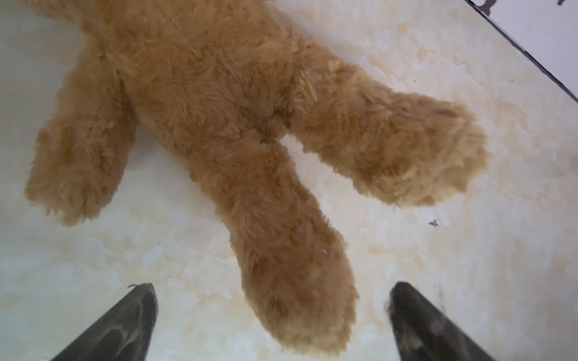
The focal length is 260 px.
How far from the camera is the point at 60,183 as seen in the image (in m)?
0.102

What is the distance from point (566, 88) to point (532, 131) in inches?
6.98

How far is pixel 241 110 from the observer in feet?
0.431

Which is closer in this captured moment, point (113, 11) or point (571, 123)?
point (113, 11)

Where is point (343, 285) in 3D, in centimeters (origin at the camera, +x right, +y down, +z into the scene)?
(2.5, 4.6, 12.9)

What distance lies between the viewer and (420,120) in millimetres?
127

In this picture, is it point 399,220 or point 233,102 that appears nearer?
point 233,102

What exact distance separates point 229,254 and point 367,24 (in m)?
0.257

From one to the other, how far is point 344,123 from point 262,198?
0.181 ft

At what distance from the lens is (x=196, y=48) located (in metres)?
0.116

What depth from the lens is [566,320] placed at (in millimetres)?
390

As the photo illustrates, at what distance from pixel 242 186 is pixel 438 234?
25.4 cm

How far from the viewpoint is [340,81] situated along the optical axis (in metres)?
0.135

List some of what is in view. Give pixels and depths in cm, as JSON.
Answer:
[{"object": "bear", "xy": [202, 67], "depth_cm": 11.8}]

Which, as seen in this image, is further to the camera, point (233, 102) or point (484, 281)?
point (484, 281)

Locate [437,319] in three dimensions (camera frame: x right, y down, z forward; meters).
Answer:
(0.043, 0.038, 0.083)

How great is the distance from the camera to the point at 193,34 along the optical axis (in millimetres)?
115

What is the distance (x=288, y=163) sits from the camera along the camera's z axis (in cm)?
14.5
